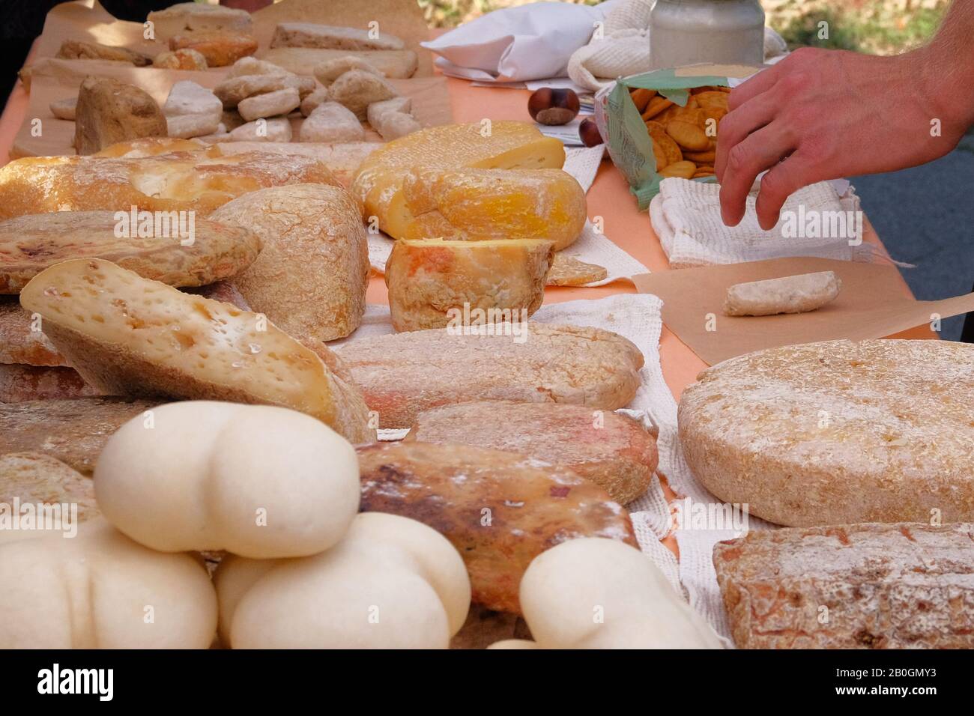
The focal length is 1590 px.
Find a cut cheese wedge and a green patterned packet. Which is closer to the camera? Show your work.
Cut cheese wedge: pixel (181, 344), depth: about 97.1 cm
Green patterned packet: pixel (634, 128), depth: about 159.9 cm
Depths: 97.1 < 159.9
Closer: cut cheese wedge
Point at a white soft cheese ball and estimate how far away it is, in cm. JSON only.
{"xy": [229, 480], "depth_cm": 81.6}
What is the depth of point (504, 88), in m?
2.045
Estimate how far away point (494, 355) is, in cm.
119.1
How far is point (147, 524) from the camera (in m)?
0.822
